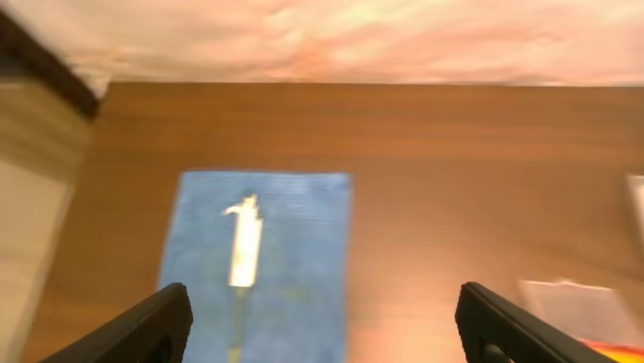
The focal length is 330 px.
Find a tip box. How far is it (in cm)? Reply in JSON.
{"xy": [594, 318], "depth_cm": 46.3}
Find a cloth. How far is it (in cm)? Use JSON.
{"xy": [303, 253], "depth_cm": 51.3}
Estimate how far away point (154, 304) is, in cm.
8.3
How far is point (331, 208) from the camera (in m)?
0.533
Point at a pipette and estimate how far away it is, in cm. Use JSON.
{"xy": [244, 242], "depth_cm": 52.3}
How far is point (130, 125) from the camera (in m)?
0.607
